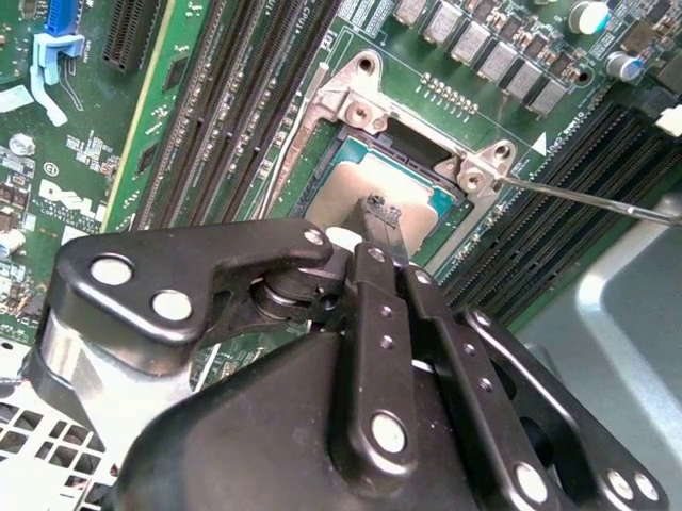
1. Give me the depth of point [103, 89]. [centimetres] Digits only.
13.8
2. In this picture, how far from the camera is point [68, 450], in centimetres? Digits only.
23.3
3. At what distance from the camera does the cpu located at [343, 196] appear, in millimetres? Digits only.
152
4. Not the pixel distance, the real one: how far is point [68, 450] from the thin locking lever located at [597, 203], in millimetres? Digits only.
281
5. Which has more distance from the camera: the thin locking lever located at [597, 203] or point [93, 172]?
point [93, 172]
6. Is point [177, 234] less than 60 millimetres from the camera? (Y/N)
N
